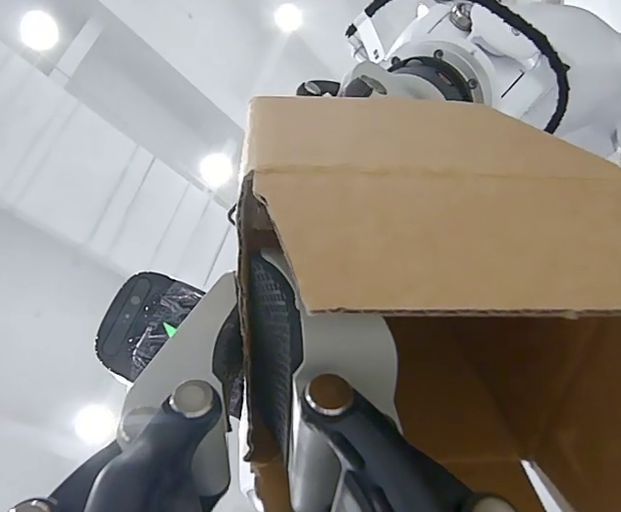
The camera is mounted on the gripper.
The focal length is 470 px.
<question>So how far away from us is the point at (52, 403) in this picture? No need to be exact.</question>
<answer>Looks like 2746 mm.</answer>
<question>How much distance separates the camera from the point at (231, 338)? No need to be exact.</question>
<answer>Roughly 112 mm from the viewpoint.</answer>
<question>Would you say the point at (511, 255) or the point at (37, 331) is farther from the camera?</question>
<answer>The farther one is the point at (37, 331).</answer>
